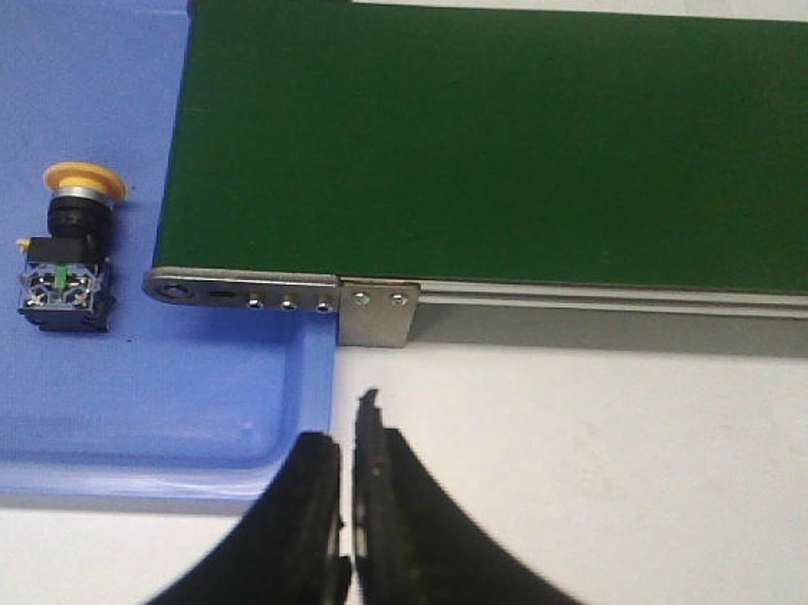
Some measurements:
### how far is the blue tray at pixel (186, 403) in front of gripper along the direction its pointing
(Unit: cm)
20.1 centimeters

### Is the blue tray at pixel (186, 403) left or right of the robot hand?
left

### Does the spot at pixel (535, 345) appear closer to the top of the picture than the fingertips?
yes

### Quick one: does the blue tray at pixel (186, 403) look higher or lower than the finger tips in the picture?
higher

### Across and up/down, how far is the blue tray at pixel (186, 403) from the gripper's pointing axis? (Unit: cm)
left: 7.3 centimeters / down: 8.3 centimeters

